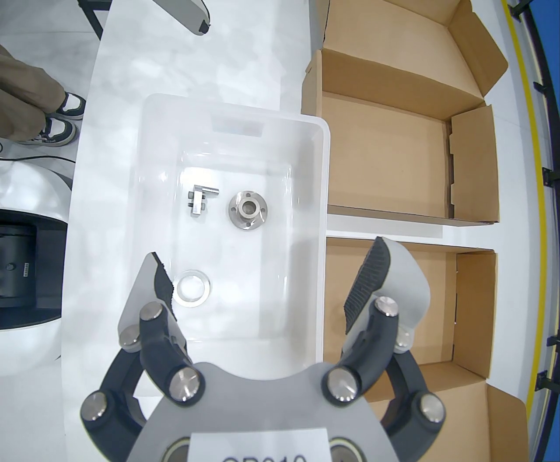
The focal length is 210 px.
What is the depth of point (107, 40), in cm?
28.1
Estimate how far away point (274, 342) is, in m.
0.304
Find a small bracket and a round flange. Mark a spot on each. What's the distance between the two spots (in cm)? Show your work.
Small bracket: at (201, 197), depth ≈ 28.8 cm
Round flange: at (247, 210), depth ≈ 30.4 cm
Difference across the image ≈ 6.3 cm
Depth difference = 30.4 − 28.8 = 1.6 cm
Total distance = √(difference across the image² + depth difference²) = √(6.3² + 1.6²) = 6.5 cm
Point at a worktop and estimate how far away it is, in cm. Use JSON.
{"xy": [246, 64], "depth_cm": 32.2}
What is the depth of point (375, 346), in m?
0.068
